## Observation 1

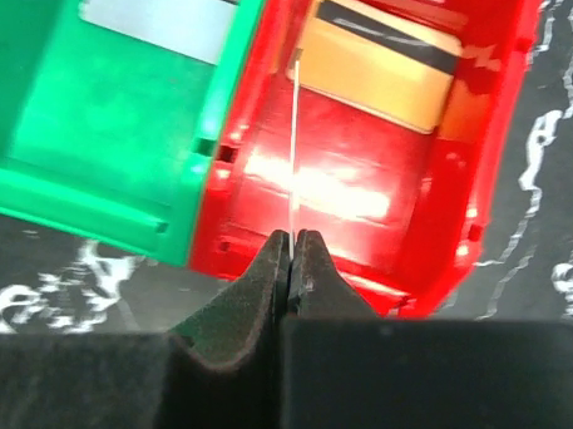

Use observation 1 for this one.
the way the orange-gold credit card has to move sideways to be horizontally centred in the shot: left.
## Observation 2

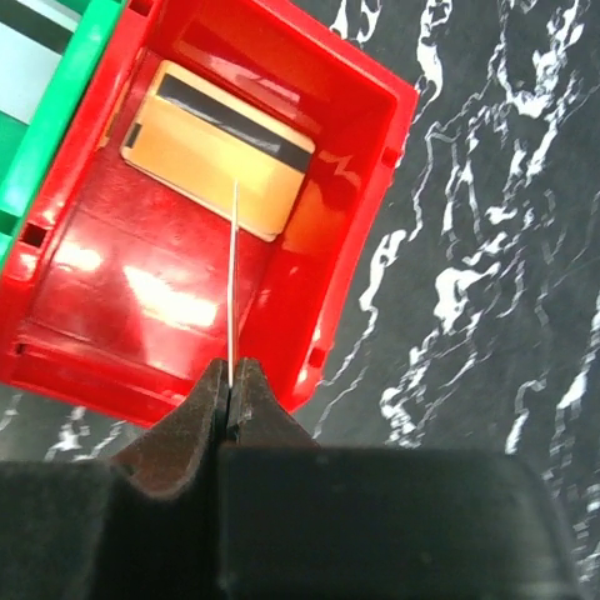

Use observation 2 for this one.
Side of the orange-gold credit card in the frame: left.
